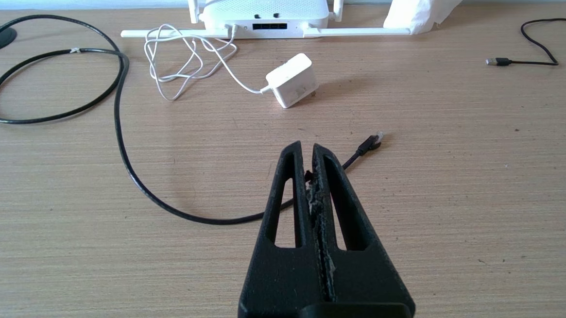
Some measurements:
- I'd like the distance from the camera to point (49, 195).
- 33.6cm
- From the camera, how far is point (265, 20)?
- 50.3cm
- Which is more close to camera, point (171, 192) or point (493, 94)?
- point (171, 192)
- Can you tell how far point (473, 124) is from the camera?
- 40.9cm
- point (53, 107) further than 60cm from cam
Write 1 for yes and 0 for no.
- 0
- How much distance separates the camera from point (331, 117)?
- 40.5cm
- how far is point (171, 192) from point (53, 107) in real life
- 23.3cm
